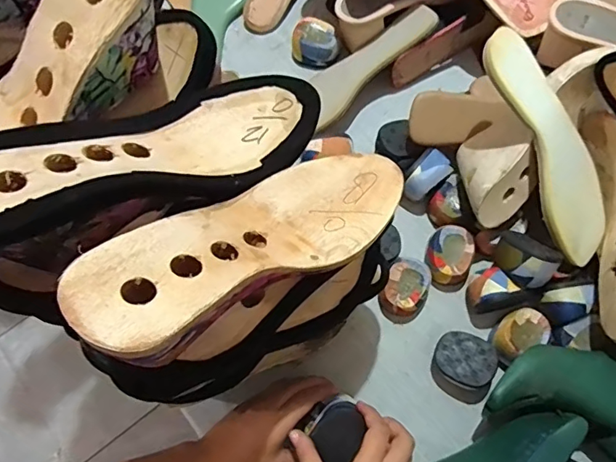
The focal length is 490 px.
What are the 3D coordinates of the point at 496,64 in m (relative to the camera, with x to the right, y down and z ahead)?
(0.172, -0.151, 0.454)

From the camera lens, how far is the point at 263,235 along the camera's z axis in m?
0.321

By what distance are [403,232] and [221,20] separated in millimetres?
384

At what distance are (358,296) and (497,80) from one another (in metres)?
0.236

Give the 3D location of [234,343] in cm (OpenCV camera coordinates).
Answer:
(-5.0, 7.7, 33.4)

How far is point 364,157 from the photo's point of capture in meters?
0.362

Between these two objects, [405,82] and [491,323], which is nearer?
[491,323]

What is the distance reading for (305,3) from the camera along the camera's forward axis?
69.1 centimetres

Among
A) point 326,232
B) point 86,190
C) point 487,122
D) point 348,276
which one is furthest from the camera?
point 487,122

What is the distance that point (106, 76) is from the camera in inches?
14.02

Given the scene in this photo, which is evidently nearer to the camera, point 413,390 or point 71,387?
point 413,390

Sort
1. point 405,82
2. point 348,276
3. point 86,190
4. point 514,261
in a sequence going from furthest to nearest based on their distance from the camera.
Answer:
point 405,82 > point 514,261 > point 348,276 > point 86,190

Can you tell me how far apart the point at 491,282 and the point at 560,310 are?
0.255 ft

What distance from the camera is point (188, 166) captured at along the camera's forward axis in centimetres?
34.0

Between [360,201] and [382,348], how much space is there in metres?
0.236

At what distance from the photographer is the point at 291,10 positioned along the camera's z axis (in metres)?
0.687

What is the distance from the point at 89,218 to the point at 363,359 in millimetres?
331

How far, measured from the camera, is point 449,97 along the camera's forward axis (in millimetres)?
539

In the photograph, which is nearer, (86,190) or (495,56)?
(86,190)

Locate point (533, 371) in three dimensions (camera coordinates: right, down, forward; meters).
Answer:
(0.206, 0.128, 0.439)

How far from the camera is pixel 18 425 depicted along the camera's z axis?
1.181 m

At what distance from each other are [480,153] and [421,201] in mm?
91

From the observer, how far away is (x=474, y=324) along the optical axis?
0.538 metres
